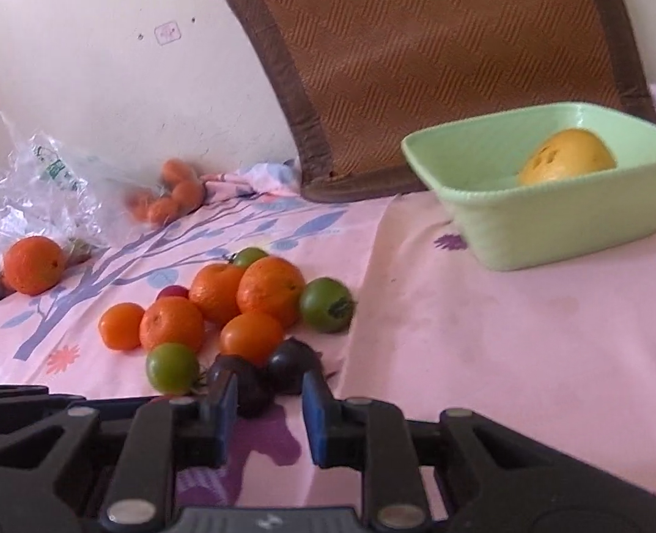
extra camera distance point (291,57) compared to point (645,199) ... 9.5 in.
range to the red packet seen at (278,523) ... Not in view.
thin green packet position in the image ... Can't see any thin green packet.
nearer the camera, the dark plums seen at (271,371) or point (109,362) ... The dark plums seen at (271,371).
